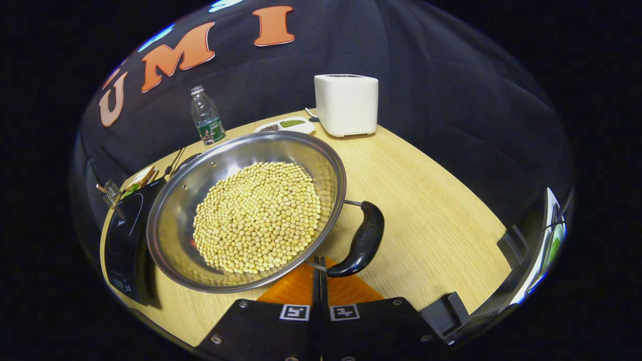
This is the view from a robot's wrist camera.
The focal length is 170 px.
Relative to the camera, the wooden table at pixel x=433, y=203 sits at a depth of 20.2cm.
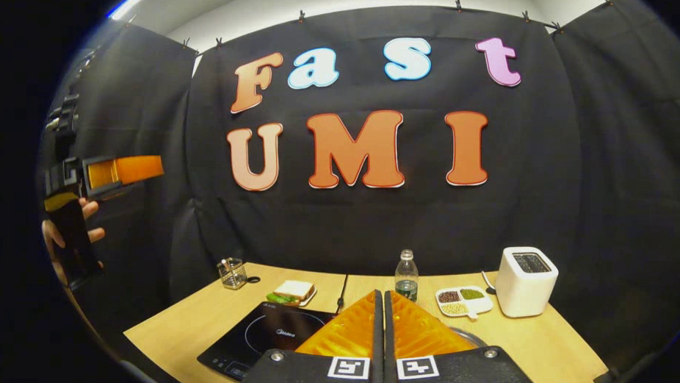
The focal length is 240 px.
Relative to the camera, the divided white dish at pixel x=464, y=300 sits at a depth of 50.8cm.
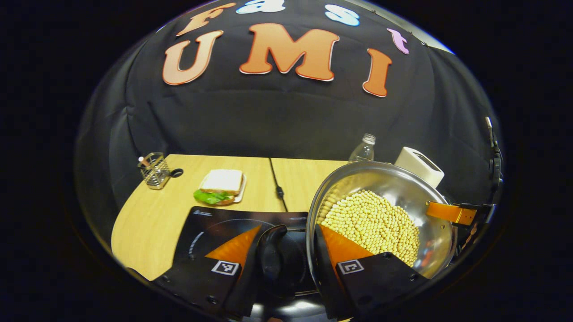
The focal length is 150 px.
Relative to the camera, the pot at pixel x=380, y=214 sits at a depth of 19.0cm.
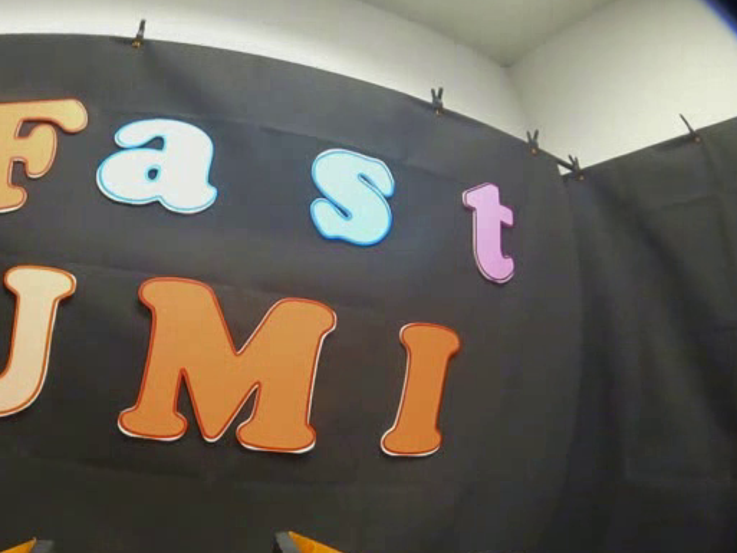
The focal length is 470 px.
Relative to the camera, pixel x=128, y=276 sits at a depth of 69.5cm.
